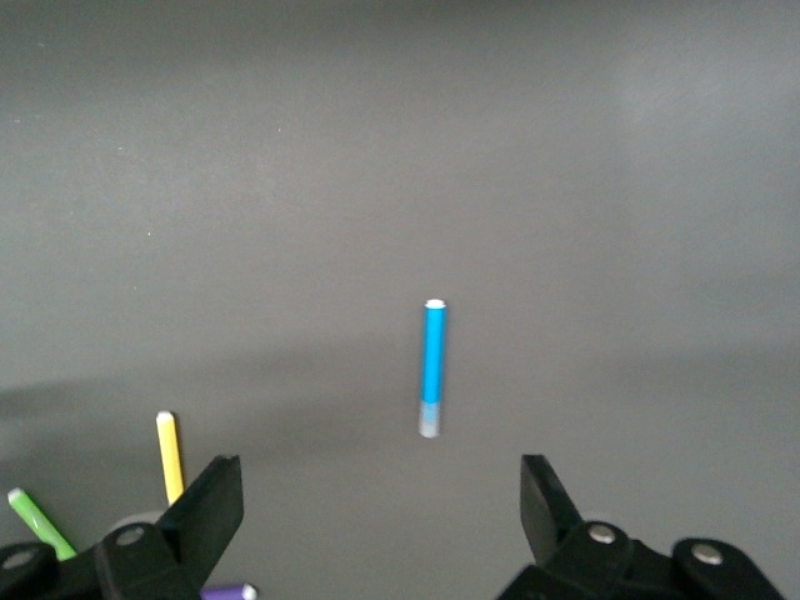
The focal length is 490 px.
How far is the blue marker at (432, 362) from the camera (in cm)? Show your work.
Real size ≈ 13.9 cm
Opposite edges: (429, 438), (436, 299)
Size in pixels = √((436 − 429)² + (438 − 299)²) = 139 px
Distance = focal length × real size / size in pixels = 490 × 13.9 / 139 = 49.0 cm
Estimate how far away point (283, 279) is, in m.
0.459
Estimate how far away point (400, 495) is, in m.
0.494
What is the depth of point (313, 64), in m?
0.415
